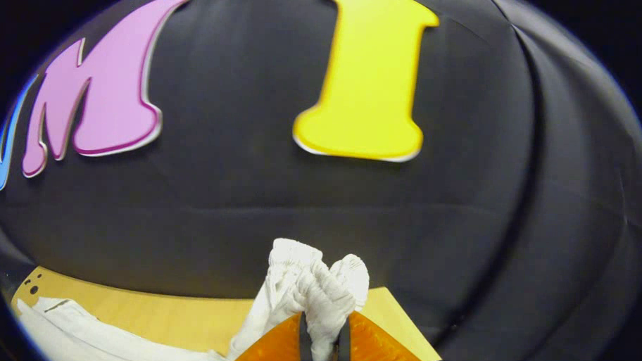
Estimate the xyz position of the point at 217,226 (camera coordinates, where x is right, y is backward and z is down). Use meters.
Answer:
(-0.147, -0.287, 0.069)

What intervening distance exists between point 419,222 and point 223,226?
320 mm

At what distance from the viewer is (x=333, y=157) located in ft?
0.932

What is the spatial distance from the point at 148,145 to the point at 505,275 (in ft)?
2.226

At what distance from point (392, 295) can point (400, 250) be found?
6.29 inches

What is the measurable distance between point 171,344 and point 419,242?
19.96 inches

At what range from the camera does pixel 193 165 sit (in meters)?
0.245

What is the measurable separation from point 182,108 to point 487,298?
0.676 m

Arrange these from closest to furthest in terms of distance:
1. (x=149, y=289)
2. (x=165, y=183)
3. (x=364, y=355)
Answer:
(x=364, y=355)
(x=165, y=183)
(x=149, y=289)

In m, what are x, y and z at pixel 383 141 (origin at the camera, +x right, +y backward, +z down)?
(0.082, -0.289, -0.060)

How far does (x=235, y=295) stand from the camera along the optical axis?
1.185ft

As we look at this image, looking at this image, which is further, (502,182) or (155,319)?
(502,182)

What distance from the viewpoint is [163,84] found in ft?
0.644

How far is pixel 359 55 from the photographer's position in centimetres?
23.9

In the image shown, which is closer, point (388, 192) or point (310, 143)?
point (310, 143)

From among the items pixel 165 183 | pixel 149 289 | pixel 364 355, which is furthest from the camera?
pixel 149 289

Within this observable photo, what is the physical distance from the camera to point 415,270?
414mm

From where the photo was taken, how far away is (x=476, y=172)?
0.342 m

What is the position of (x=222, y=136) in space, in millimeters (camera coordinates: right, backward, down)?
(-114, -243, -62)

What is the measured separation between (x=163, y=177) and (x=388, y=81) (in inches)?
12.55

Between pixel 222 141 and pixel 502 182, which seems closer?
pixel 222 141

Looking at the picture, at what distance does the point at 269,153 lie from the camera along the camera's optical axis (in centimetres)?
26.5

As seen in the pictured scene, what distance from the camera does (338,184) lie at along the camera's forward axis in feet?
0.991
